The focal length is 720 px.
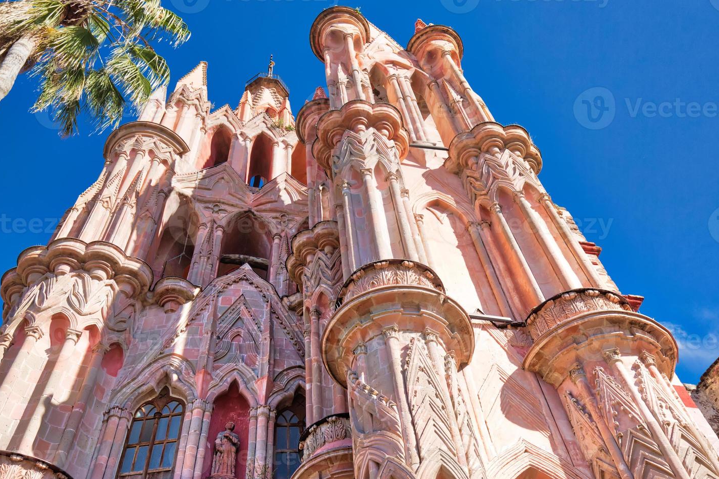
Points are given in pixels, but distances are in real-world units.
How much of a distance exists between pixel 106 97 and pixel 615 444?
12.8 metres

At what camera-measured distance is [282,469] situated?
14433 mm

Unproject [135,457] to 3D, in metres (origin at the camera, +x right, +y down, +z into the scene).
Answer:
(-4.51, 4.40, 14.54)

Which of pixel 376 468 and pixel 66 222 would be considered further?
pixel 66 222

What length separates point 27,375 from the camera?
14.4 m

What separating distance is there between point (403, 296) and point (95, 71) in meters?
9.63

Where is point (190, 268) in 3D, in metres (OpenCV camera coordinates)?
(-4.97, 0.87, 21.25)

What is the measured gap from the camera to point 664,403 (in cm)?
1052

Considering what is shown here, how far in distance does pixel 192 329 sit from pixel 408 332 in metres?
8.27

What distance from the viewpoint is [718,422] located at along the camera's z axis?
16774mm

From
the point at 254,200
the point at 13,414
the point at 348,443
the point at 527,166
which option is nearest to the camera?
the point at 348,443

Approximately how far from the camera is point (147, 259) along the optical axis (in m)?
20.4

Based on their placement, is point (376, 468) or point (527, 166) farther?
point (527, 166)

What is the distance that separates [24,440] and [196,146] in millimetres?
16662

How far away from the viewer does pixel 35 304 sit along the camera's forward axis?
1585 cm

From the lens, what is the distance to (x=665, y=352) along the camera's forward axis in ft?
38.7

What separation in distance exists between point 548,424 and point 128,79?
38.3ft

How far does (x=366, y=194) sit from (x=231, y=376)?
526 centimetres

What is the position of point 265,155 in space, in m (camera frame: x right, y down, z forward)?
(-4.19, -3.74, 32.10)

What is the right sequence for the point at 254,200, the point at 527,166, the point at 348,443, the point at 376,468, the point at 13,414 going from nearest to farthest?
the point at 376,468
the point at 348,443
the point at 13,414
the point at 527,166
the point at 254,200

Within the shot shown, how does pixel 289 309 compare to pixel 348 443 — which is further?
pixel 289 309

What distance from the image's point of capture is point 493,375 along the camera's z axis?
39.6 feet

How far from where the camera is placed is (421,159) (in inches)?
751
